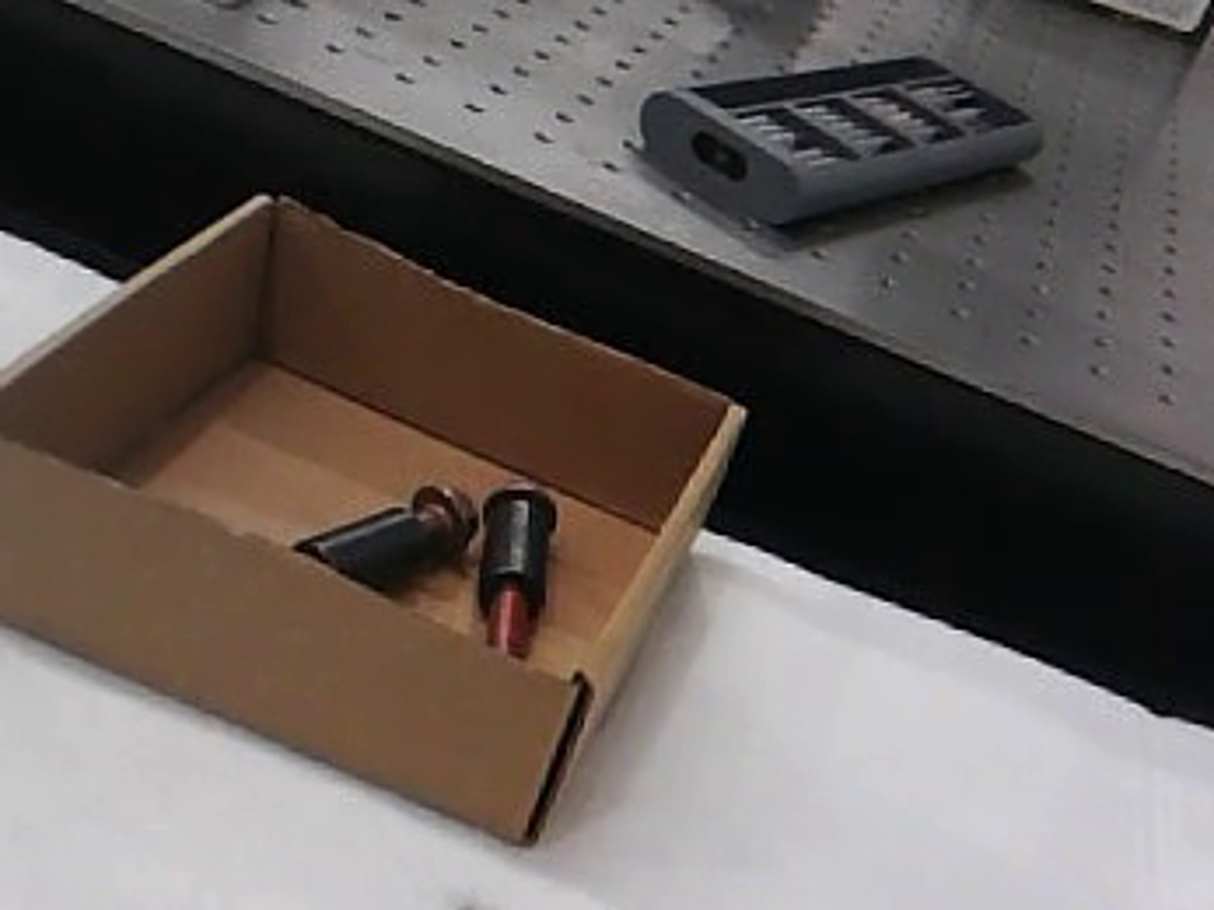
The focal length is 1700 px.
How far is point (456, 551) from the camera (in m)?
0.464
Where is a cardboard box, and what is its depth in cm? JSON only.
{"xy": [288, 372], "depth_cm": 51.4}
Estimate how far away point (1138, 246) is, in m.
0.693
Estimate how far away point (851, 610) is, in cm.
51.9
